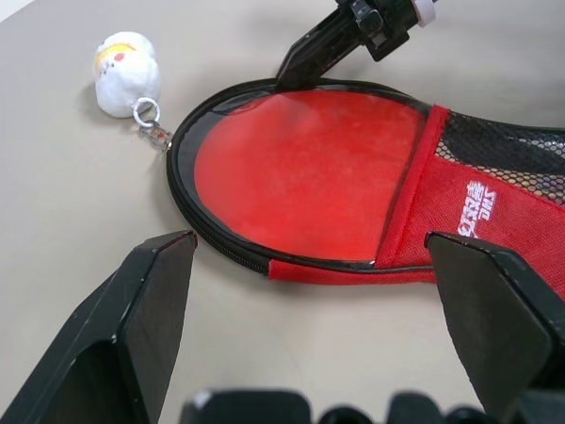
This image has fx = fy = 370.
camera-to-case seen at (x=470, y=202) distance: 22.4 centimeters
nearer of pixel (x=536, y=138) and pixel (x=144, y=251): pixel (x=144, y=251)
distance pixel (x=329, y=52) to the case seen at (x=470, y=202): 14.1 centimeters
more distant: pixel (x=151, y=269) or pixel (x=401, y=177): pixel (x=401, y=177)
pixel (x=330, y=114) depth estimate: 27.0 centimeters
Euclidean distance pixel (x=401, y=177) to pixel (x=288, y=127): 8.5 centimeters
